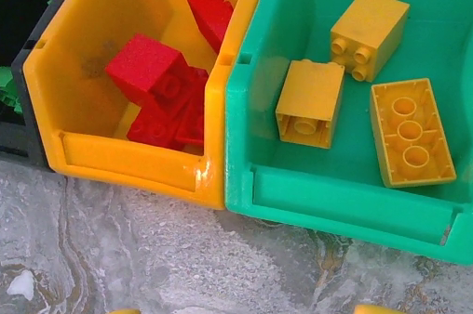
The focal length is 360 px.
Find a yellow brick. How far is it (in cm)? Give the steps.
Location: (366, 34)
Endpoints: (343, 13), (394, 50)
Span in the image = √((394 − 343)² + (50 − 13)²) = 63 px
Physical span ≈ 4.1 cm
Distance from the camera = focal length × physical span / span in the image = 360 × 4.1 / 63 = 23.4 cm
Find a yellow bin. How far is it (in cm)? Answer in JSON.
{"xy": [115, 2], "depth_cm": 24.2}
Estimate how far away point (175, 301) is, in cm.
21.1
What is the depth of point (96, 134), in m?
0.247
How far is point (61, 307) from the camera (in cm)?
22.5
